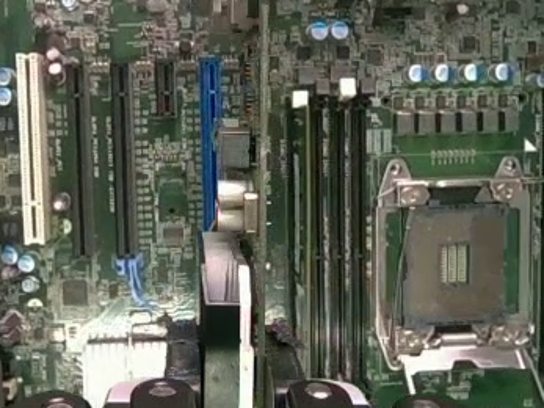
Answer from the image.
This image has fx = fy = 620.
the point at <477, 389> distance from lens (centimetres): 33
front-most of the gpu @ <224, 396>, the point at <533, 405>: gpu @ <224, 396>
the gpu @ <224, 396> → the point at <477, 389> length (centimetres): 23
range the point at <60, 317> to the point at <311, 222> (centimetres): 13
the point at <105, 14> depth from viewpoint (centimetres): 27
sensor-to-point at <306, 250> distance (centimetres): 30
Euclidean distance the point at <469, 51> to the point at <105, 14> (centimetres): 17
